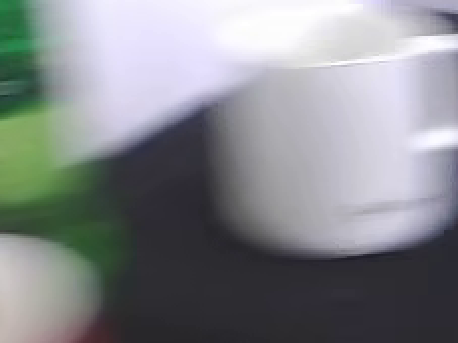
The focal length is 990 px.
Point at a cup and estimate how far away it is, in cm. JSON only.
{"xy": [358, 105], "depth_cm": 41.1}
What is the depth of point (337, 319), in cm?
38.9
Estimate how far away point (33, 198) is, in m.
0.349
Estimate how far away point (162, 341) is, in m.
0.380
